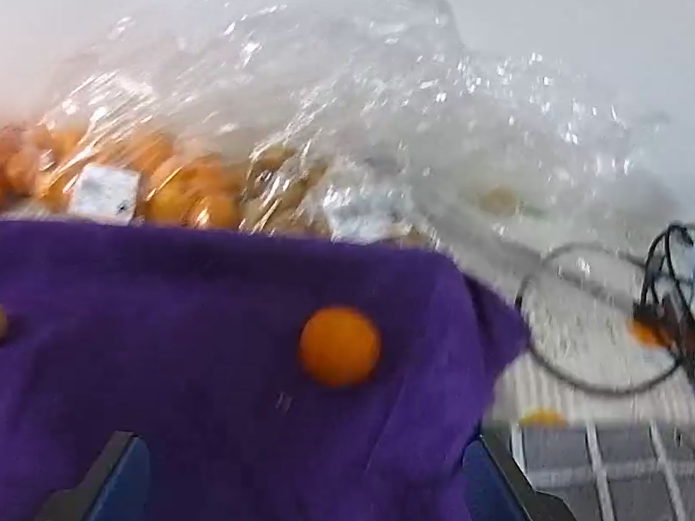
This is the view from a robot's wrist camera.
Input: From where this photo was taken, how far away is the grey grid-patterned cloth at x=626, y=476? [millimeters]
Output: 222 millimeters
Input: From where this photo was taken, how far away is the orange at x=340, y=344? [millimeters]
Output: 250 millimeters
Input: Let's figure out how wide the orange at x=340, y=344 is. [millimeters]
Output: 39 millimeters
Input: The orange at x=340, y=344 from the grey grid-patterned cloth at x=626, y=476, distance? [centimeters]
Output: 16 centimeters
